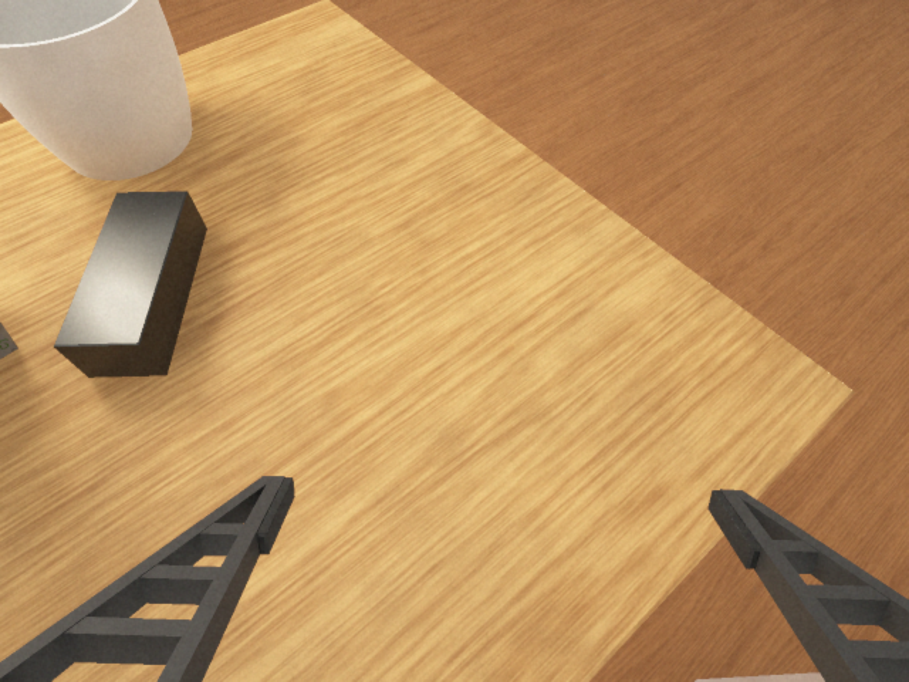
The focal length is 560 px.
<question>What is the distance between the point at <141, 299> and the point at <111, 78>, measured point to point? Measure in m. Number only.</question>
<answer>0.14</answer>
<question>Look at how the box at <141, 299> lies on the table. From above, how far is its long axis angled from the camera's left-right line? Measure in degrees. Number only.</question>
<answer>88</answer>
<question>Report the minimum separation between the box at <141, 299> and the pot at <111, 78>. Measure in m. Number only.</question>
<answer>0.05</answer>
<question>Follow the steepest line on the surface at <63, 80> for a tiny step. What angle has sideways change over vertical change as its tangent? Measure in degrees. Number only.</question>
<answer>2</answer>
